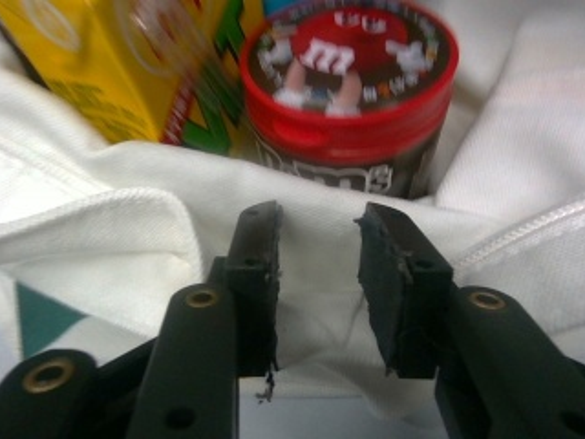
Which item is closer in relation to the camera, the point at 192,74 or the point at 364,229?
the point at 364,229

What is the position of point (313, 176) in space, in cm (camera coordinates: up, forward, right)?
(1.2, 11.2, 0.6)

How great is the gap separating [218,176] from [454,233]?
0.183 feet

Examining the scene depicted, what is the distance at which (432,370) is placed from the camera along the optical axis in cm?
7.4

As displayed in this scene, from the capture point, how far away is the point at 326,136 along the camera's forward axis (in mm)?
105

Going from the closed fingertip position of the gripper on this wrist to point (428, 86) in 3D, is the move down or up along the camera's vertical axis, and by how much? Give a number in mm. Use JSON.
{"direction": "up", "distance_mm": 41}

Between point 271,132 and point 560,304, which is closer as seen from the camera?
point 560,304

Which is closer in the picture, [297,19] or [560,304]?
[560,304]

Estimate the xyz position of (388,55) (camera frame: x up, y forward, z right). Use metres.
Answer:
(0.046, 0.111, 0.027)

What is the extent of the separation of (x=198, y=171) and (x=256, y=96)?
0.108 feet

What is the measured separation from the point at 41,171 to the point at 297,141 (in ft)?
0.211

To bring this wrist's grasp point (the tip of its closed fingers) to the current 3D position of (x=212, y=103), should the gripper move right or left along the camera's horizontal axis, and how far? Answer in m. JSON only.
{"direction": "left", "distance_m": 0.032}

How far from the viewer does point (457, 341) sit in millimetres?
62

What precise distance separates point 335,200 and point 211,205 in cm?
3.0

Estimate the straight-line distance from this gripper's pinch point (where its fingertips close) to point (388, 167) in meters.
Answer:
0.030

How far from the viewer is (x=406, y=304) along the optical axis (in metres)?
0.073

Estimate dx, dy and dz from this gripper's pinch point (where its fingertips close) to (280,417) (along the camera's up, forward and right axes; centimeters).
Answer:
(-6.2, 2.3, -1.0)

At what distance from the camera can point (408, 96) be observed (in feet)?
0.340

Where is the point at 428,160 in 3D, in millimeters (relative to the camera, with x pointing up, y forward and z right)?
(17, 117, 40)

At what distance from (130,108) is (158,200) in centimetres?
2.7

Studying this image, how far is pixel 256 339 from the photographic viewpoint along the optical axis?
0.249ft

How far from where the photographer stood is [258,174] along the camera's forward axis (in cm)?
9.3

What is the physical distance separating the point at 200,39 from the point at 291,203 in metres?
0.059

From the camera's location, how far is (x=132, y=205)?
8.5 centimetres

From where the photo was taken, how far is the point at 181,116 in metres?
0.121
